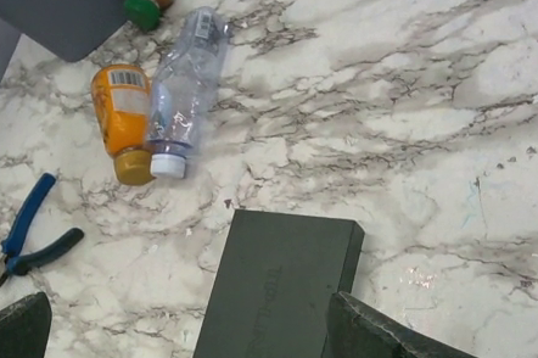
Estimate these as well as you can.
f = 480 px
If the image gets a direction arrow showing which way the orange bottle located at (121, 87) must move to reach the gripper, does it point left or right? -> right
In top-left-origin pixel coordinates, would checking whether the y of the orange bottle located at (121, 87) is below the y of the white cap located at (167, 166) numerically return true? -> yes
